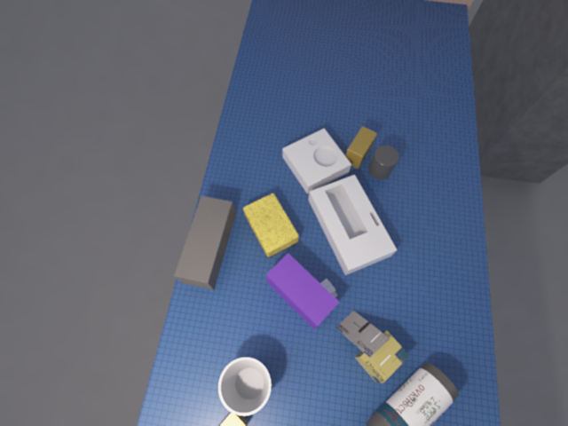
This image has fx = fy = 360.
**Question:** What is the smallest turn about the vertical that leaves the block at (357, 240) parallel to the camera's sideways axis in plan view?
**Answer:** about 67°

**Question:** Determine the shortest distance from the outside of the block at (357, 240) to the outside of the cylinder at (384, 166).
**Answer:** about 5 cm

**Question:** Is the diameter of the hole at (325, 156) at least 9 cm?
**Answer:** no

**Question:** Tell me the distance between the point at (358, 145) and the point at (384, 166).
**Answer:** about 7 cm

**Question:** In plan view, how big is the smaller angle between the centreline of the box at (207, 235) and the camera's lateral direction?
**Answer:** about 78°

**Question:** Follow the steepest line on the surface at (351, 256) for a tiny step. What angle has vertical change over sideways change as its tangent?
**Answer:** about 0°

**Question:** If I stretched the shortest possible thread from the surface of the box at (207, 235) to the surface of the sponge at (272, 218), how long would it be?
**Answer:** about 2 cm

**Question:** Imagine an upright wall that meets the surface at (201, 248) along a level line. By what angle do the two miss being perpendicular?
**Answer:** about 0°

